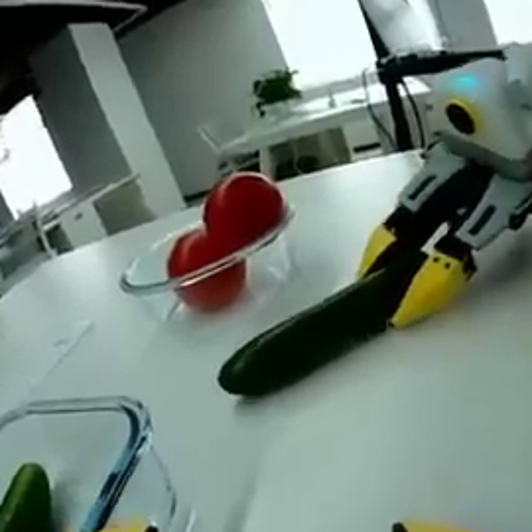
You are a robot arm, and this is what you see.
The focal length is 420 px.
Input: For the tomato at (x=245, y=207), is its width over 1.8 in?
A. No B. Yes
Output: B
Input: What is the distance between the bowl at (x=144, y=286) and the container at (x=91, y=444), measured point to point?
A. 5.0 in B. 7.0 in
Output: A
